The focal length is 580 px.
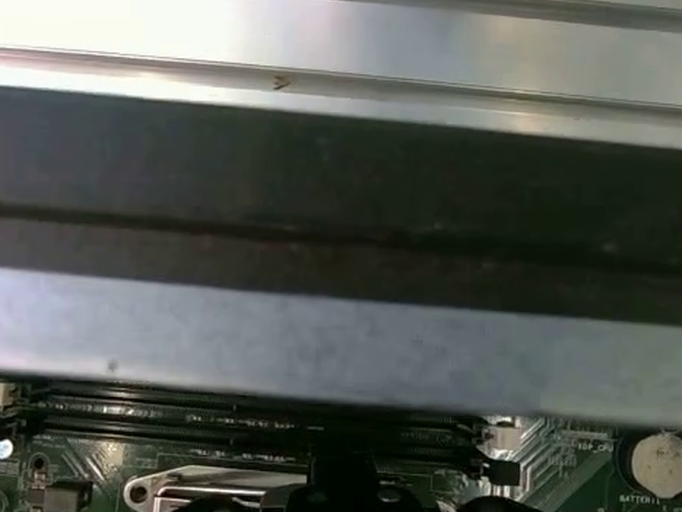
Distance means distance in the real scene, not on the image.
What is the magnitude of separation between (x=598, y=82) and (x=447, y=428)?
0.479 feet

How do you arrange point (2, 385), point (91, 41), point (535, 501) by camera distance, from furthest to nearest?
1. point (91, 41)
2. point (535, 501)
3. point (2, 385)

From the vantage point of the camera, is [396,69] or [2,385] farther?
[396,69]

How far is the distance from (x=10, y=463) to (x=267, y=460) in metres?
0.08

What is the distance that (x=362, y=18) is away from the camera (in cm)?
22.4

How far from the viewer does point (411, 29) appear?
0.739 feet

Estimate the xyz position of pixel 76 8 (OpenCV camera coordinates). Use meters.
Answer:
(-0.102, -0.096, 0.214)

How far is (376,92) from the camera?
0.734 ft

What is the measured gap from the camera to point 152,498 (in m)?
0.17

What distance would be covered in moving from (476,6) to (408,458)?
0.17 m

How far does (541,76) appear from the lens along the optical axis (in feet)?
0.75

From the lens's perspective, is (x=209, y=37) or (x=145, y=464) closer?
(x=145, y=464)

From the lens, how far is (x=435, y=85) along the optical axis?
0.22 m

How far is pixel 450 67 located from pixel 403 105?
2.4 cm

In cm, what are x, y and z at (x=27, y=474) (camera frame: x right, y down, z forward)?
(-9.7, 6.8, 17.4)

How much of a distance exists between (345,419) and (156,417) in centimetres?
5.8

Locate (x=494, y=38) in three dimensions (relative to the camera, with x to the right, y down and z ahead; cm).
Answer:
(6.0, -8.5, 22.8)

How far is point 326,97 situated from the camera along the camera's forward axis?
0.733ft

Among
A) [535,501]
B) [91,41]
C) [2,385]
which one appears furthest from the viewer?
[91,41]

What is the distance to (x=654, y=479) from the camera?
0.18 metres

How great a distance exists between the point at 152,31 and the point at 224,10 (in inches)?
1.13

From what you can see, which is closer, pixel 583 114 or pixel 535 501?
pixel 535 501

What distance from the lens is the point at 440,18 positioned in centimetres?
22.7
